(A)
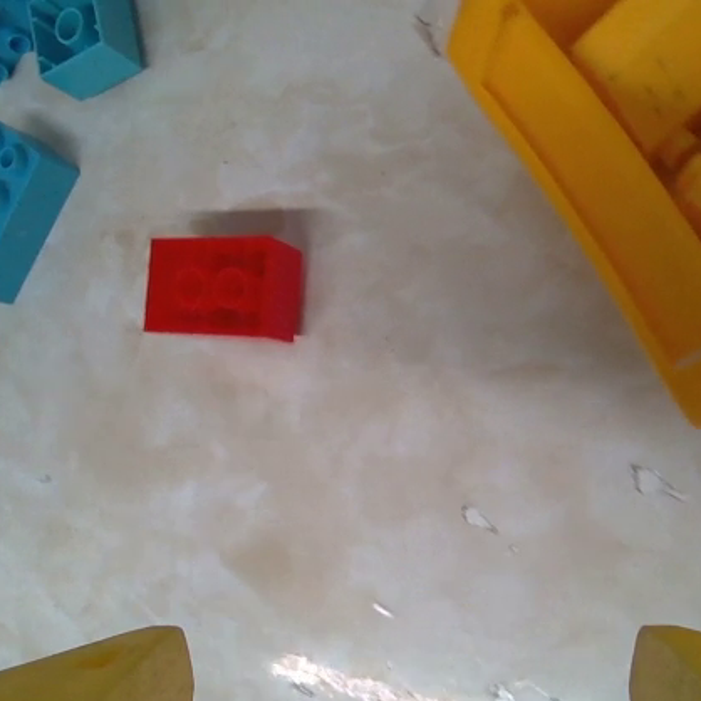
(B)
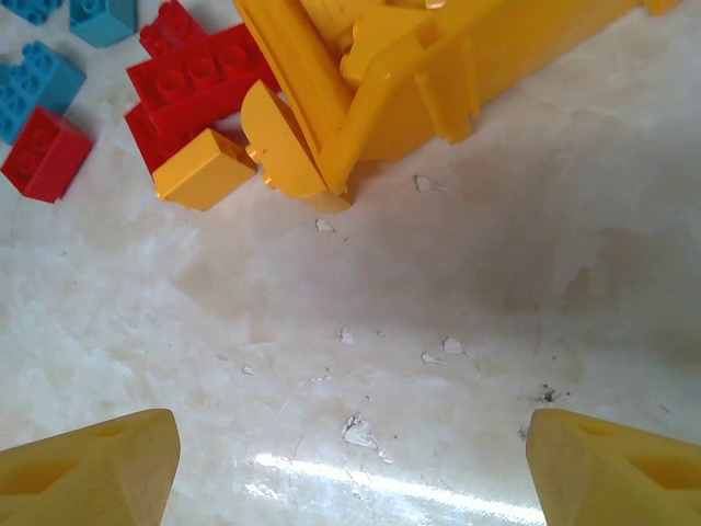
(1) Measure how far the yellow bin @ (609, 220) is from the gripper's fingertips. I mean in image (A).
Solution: 11.3 cm.
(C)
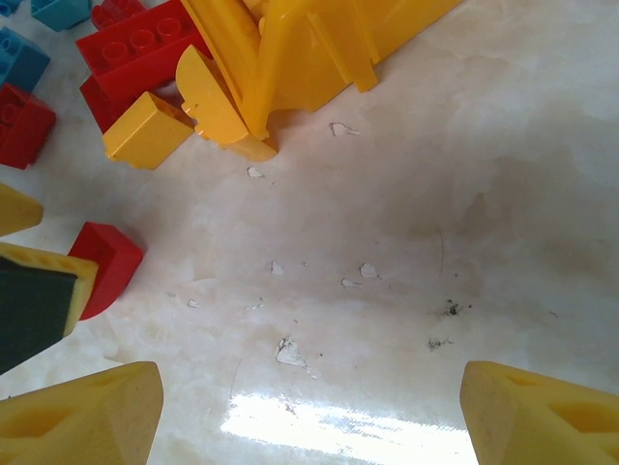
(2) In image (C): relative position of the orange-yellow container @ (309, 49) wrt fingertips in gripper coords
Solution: Left by 0.0 cm, up by 7.4 cm and forward by 9.0 cm.
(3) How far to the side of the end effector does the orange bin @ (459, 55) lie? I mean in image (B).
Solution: Right by 3.1 cm.
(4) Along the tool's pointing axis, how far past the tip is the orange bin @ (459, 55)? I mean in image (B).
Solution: 7.1 cm.
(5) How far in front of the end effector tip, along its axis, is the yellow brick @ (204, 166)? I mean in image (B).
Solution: 13.3 cm.
